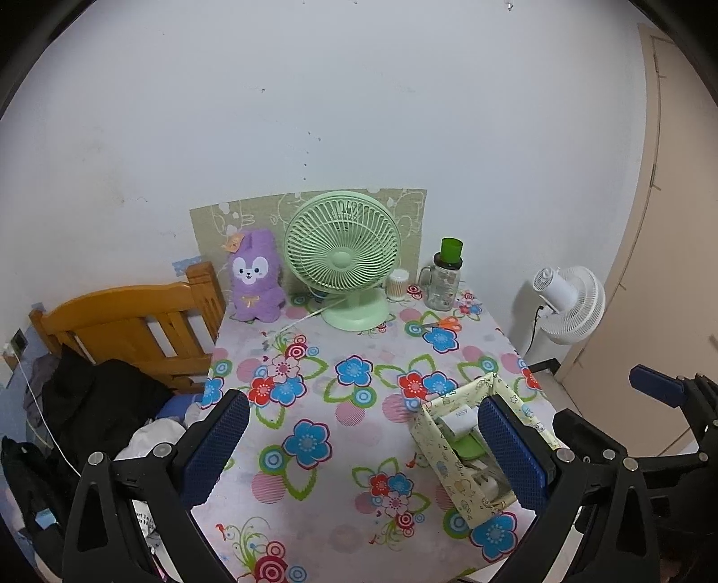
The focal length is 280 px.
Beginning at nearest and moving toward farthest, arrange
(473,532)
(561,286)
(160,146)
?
(473,532) < (160,146) < (561,286)

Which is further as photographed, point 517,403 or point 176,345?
point 176,345

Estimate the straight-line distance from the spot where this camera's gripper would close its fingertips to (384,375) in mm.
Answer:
431

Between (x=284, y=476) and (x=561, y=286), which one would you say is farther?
(x=561, y=286)

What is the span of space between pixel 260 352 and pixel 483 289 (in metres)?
0.742

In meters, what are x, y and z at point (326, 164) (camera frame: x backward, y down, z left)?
(-0.564, -0.342, 0.080)

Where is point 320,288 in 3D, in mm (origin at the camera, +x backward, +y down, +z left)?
(-560, -51, 85)

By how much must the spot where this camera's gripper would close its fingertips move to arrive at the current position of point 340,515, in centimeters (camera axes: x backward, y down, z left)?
(-20.2, 26.7, 3.1)

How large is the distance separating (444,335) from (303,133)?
1.878 feet

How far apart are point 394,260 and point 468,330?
0.284 m

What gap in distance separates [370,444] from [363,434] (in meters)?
0.023

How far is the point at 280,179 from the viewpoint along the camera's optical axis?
563mm

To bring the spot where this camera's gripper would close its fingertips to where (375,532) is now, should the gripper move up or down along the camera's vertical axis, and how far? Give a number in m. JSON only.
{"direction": "down", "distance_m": 0.286}

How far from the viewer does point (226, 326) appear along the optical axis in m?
0.653

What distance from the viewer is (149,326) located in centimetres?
70.2

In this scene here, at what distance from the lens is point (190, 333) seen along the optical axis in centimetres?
73.1

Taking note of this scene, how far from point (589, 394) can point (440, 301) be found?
1.239 meters

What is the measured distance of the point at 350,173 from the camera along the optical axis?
1.932ft

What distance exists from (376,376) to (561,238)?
874mm

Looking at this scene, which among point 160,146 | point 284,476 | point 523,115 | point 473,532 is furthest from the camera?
point 523,115

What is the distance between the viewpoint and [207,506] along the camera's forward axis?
31.2cm

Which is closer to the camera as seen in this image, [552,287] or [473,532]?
[473,532]

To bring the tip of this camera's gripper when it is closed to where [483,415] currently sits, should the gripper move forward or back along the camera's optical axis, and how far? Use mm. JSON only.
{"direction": "back", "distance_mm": 25}

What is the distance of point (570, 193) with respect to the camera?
696mm

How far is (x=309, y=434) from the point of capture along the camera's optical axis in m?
0.443

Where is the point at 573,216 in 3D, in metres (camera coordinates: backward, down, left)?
(-0.757, -0.363, -0.790)

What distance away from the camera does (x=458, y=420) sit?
400 mm
